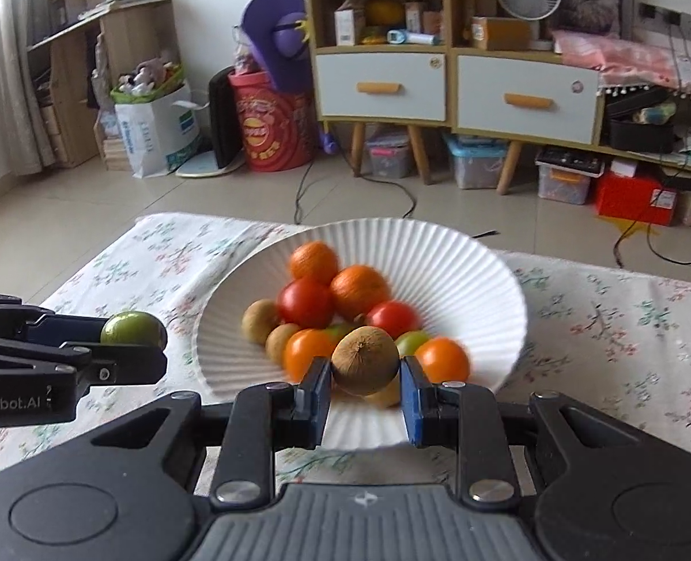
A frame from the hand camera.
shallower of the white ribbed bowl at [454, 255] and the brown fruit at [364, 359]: brown fruit
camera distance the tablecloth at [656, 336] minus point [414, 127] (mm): -863
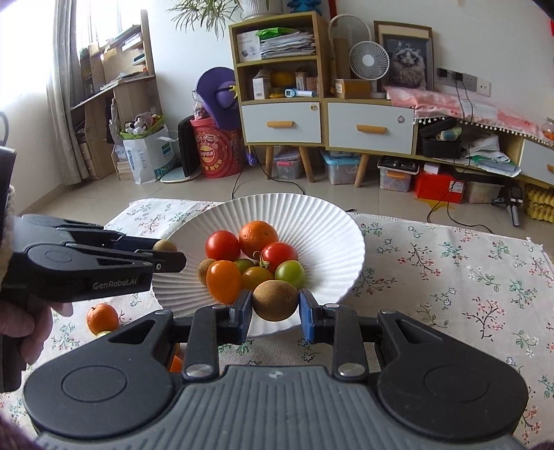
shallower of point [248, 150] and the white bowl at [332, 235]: white bowl at [332, 235]
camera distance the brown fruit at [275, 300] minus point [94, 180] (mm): -1683
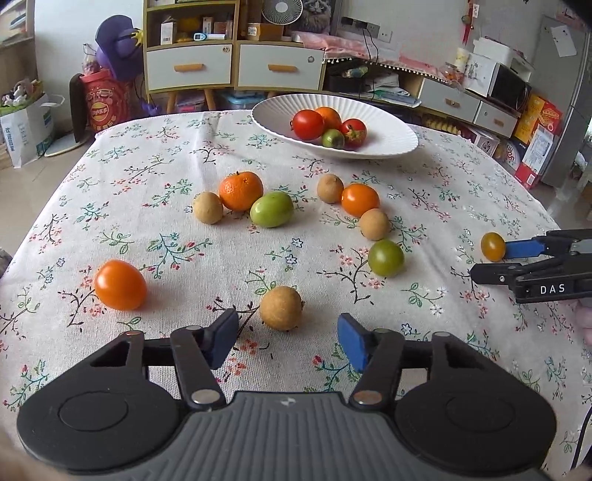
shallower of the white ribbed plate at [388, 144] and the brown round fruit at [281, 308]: brown round fruit
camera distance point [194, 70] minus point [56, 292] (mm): 758
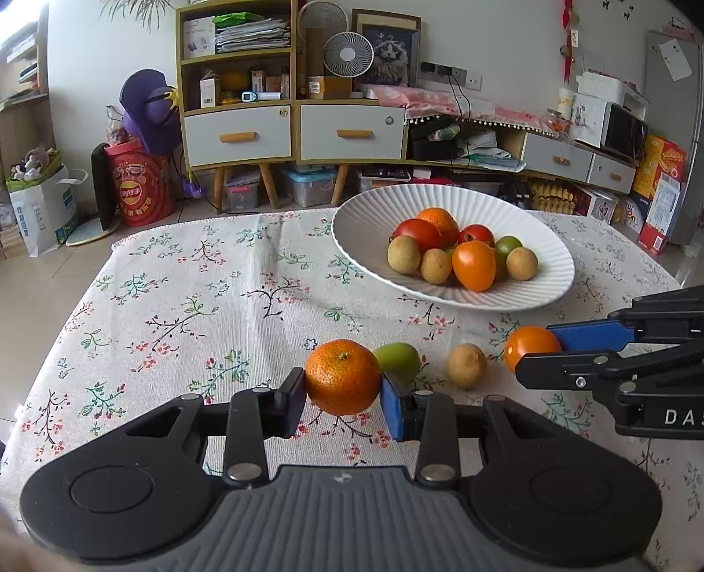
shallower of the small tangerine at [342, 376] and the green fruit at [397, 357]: small tangerine
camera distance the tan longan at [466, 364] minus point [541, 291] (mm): -29
